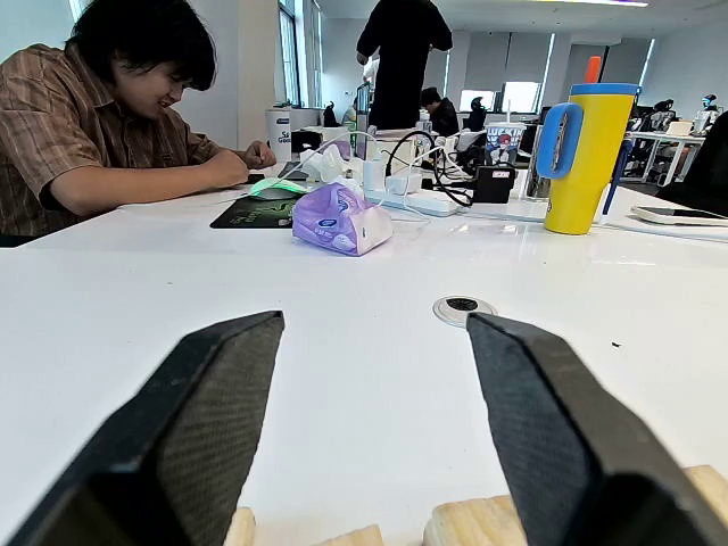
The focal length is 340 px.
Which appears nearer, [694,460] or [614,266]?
[694,460]

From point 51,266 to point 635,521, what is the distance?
0.539 meters

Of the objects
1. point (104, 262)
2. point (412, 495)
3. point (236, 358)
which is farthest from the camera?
point (104, 262)

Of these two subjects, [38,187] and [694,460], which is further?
[38,187]

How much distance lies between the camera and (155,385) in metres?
0.060

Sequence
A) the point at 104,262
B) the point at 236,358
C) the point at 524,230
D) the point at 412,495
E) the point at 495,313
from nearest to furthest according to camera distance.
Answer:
the point at 236,358
the point at 412,495
the point at 495,313
the point at 104,262
the point at 524,230

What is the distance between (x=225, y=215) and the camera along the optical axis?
62.7cm

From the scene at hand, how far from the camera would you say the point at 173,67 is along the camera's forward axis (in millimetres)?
701

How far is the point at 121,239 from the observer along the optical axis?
48.8cm

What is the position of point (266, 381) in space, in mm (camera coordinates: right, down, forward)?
(-26, 21, 87)

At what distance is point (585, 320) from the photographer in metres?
0.317

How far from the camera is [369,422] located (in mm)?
206

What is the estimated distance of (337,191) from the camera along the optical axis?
1.545 ft

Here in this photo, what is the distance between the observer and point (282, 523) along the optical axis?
0.154 meters

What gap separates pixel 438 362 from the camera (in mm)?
258

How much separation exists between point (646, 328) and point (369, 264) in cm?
28.4

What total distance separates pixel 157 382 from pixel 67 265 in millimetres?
464

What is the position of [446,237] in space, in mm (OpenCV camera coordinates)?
(118, -94, 539)

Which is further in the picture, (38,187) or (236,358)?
(38,187)

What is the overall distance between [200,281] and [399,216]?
1.270ft

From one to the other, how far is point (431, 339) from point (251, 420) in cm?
22.0

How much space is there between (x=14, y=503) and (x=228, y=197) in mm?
696

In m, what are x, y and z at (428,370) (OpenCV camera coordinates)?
(0.042, 0.053, 0.250)
